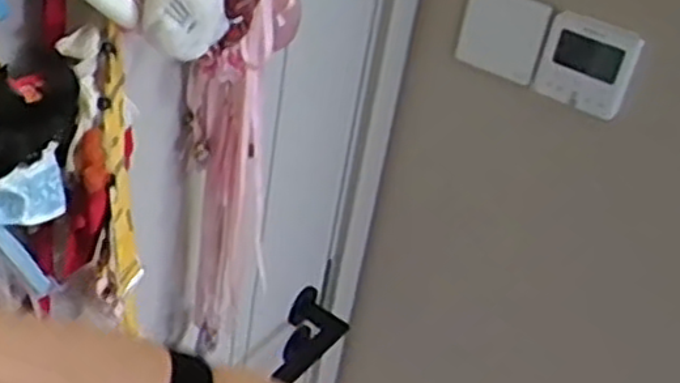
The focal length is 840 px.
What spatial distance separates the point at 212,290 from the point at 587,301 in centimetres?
59.2

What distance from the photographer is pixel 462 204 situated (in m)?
1.08

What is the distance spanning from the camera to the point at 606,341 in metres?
1.16

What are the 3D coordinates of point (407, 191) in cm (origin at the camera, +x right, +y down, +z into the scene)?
(8.8, 0.0, 110.4)

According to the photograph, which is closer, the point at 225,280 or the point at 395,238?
the point at 225,280

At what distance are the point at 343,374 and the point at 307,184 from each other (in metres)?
0.38

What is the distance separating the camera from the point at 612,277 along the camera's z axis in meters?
1.09

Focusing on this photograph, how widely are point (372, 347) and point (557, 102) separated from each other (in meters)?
0.51

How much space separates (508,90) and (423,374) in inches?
20.01

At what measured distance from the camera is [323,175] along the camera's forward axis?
102.0cm

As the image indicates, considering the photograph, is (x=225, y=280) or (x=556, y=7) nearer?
(x=225, y=280)

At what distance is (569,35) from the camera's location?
84.0cm

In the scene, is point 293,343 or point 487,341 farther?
point 487,341

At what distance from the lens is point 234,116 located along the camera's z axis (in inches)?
25.22

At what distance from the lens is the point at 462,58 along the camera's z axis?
0.93 m

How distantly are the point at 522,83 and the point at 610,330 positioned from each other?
0.42 metres

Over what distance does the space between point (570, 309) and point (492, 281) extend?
0.357 ft

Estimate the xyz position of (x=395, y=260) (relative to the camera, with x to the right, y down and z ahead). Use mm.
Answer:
(77, 96, 1173)

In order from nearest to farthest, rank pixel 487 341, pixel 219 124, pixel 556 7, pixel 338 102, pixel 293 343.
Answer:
pixel 219 124, pixel 556 7, pixel 338 102, pixel 293 343, pixel 487 341

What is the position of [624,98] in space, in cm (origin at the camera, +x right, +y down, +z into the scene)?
(28.2, -9.2, 84.5)

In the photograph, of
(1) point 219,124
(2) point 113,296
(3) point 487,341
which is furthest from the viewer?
(3) point 487,341

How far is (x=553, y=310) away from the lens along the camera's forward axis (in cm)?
115.5

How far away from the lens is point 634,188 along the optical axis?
963 mm
